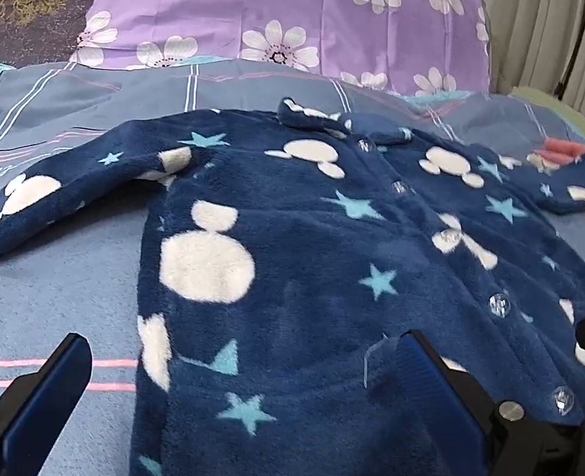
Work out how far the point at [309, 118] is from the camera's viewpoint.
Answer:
42.8 cm
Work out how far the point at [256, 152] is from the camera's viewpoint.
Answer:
34.5 cm
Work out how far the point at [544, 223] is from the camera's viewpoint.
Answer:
35.3 cm
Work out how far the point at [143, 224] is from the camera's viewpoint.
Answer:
25.4 cm
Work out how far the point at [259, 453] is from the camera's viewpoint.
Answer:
13.9 cm
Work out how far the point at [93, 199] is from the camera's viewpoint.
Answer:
24.0 cm
